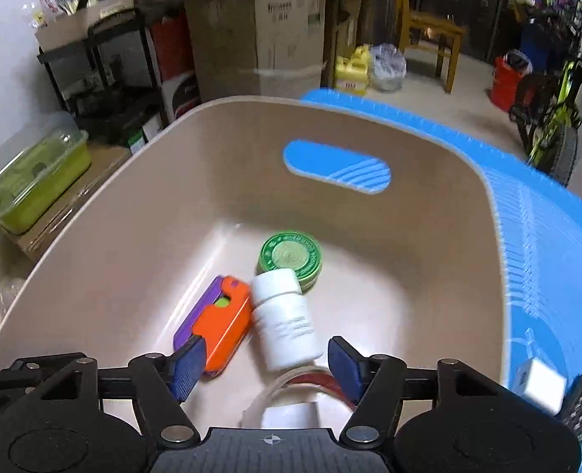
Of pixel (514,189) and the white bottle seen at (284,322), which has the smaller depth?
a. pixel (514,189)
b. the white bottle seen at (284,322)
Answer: b.
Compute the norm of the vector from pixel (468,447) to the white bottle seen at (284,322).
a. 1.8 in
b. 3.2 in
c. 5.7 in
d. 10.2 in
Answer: c.
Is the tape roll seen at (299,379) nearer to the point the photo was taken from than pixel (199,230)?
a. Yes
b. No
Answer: a.
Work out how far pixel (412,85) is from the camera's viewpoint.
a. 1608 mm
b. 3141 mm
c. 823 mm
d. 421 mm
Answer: a.
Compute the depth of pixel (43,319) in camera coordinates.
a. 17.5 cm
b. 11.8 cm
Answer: b.
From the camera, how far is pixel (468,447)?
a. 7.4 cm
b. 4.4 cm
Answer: b.
